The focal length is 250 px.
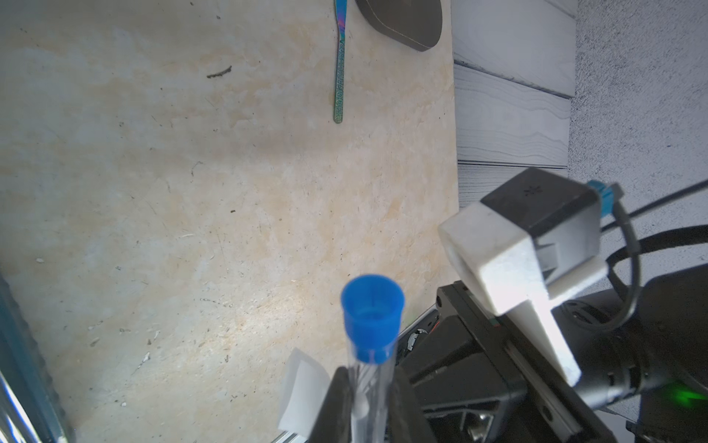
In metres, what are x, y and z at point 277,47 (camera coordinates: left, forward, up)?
(0.103, 0.301, 0.214)

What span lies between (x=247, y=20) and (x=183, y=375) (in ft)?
1.23

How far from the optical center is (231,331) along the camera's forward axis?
0.30m

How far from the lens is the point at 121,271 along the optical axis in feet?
0.75

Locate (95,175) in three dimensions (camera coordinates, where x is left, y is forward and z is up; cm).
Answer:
(22.8, 21.1, 4.7)

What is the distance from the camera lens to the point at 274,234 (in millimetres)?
322

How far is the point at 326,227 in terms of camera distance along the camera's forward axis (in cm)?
37.5

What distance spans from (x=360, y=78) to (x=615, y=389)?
424 millimetres

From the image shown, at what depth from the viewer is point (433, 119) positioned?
1.737 feet

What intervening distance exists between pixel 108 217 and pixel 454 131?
2.030ft

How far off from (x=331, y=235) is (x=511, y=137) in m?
0.50

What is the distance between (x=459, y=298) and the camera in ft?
0.52

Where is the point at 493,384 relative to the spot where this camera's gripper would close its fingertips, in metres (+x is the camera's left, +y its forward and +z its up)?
(-0.062, 0.021, -0.015)

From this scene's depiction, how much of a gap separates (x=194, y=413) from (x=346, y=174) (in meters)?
0.34

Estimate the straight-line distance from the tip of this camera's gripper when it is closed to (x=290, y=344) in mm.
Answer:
295

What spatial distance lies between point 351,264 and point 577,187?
0.35 metres

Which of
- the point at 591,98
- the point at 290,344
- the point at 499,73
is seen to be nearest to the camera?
the point at 290,344

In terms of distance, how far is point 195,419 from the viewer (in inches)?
11.08

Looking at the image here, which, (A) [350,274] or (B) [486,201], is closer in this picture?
(B) [486,201]

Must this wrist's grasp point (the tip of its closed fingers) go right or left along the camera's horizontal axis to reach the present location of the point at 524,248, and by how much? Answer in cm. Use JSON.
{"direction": "right", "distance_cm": 5.1}

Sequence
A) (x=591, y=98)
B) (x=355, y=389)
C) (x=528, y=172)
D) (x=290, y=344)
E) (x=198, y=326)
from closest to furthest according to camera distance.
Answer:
1. (x=355, y=389)
2. (x=528, y=172)
3. (x=198, y=326)
4. (x=290, y=344)
5. (x=591, y=98)

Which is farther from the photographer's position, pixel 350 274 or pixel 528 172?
pixel 350 274

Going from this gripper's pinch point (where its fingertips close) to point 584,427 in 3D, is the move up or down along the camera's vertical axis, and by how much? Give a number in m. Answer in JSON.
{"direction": "down", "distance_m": 0.022}

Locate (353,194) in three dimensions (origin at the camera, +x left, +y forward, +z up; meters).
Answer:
(0.015, 0.404, 0.061)

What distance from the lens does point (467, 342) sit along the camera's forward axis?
134 mm

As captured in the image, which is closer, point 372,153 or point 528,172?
point 528,172

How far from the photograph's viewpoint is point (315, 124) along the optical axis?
346mm
